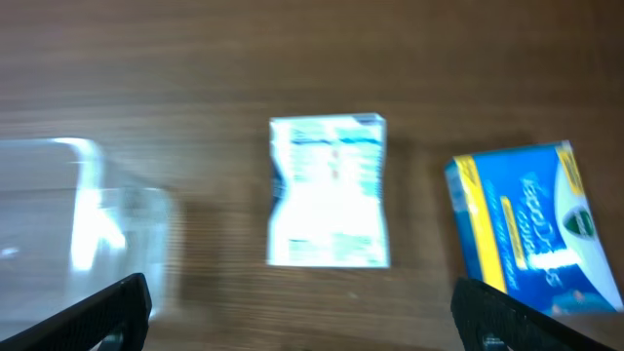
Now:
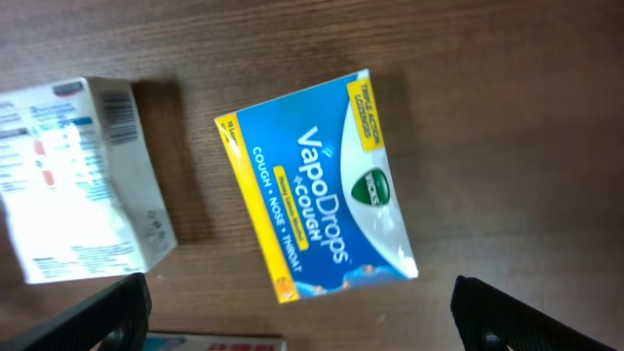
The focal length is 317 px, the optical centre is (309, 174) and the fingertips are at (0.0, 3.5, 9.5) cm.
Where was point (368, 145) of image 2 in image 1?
[574, 190]
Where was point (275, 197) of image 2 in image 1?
[500, 219]
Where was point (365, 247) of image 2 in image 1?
[575, 272]
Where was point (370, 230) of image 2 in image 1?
[580, 257]
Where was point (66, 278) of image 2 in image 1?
[309, 263]
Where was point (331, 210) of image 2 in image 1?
[545, 234]
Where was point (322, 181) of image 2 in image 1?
[539, 211]
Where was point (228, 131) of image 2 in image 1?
[465, 166]
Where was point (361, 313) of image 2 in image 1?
out of view
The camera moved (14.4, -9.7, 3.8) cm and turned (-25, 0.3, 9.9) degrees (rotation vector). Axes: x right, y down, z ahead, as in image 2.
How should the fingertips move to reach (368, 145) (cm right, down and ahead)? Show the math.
Same point in image 1: (574, 190)
Lens distortion: small
With the camera's turn undone = (574, 190) rotated by (25, -0.3, -9.9) degrees = (587, -7)
Shift in x = 587 - 368 = 219 px
Pixels from centre = 587 - 309 = 278 px
Depth = (focal length * move right - pixels from centre * move ahead) / shift = (317 * 14.4 - 278 * 3.8) / 219 = (4564.8 - 1056.4) / 219 = 3508.4 / 219 = 16.0 cm
Right of the camera = (x - centre x) * depth / focal length = (368 - 309) * 16.0 / 317 = 3.0 cm
Down from the camera = (y - centre y) * depth / focal length = (145 - 174) * 16.0 / 317 = -1.5 cm
From the fingertips = (right, down, depth) - fingertips = (3.0, -1.5, 16.0) - (0.0, 3.5, 9.5) = (3.0, -5.0, 6.5) cm
Would closing now pinch that exact spot? no
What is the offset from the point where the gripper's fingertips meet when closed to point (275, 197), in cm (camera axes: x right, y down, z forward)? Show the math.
Same point in image 1: (500, 219)
Lens distortion: small
With the camera's turn undone = (500, 219) rotated by (25, -0.3, -9.9) degrees = (502, 42)
Shift in x = 502 - 275 = 227 px
Pixels from centre = 502 - 309 = 193 px
Depth = (focal length * move right - pixels from centre * move ahead) / shift = (317 * 14.4 - 193 * 3.8) / 227 = (4564.8 - 733.4) / 227 = 3831.4 / 227 = 16.9 cm
Right of the camera = (x - centre x) * depth / focal length = (275 - 309) * 16.9 / 317 = -1.8 cm
Down from the camera = (y - centre y) * depth / focal length = (197 - 174) * 16.9 / 317 = 1.2 cm
From the fingertips = (right, down, depth) - fingertips = (-1.8, 1.2, 16.9) - (0.0, 3.5, 9.5) = (-1.8, -2.3, 7.4) cm
Would closing now pinch that exact spot? no
